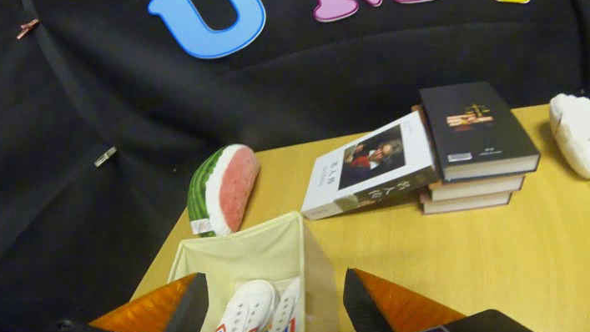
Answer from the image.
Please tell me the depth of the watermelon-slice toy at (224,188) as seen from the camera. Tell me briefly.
Close to 23in.

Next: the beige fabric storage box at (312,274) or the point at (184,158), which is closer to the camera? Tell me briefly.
Going with the beige fabric storage box at (312,274).

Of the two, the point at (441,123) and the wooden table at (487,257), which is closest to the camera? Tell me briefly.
The wooden table at (487,257), it seems.

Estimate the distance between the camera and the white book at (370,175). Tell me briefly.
Around 18in.

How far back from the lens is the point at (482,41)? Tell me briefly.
About 21in.

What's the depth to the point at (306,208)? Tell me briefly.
Somewhere near 21in.

